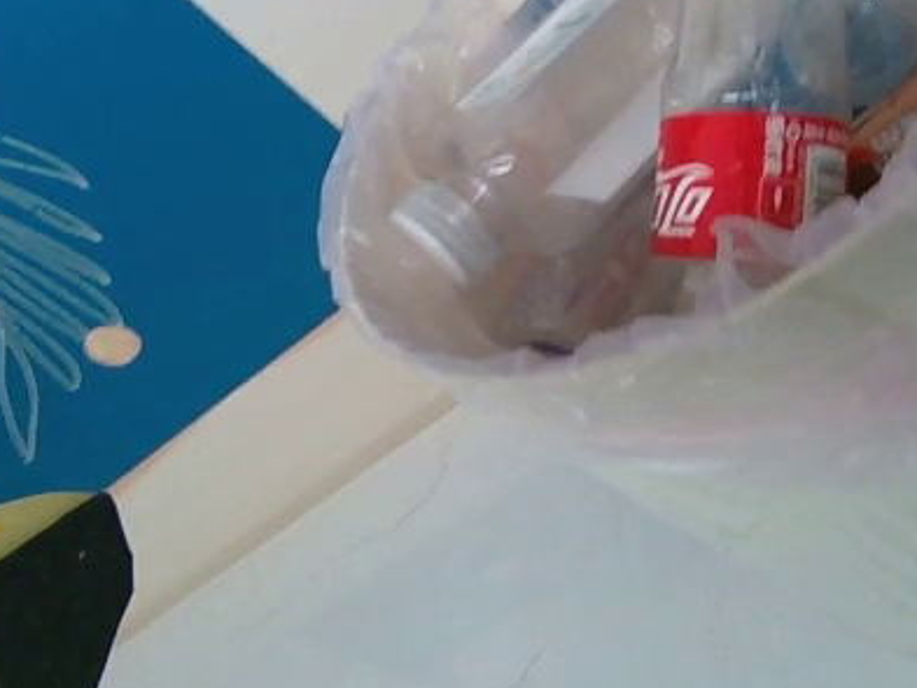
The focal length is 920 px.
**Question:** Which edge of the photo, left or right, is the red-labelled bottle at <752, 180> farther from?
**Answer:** left

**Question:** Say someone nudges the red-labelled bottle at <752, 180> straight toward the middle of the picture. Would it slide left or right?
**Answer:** left

